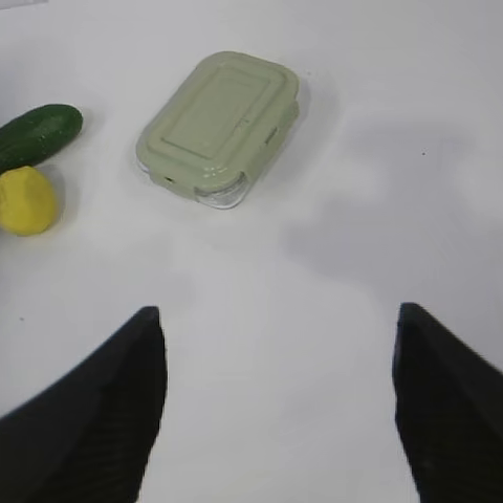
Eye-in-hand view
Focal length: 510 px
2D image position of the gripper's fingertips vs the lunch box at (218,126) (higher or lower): Lower.
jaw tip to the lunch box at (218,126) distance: 12.6 inches.
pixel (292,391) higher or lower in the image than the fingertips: Lower.
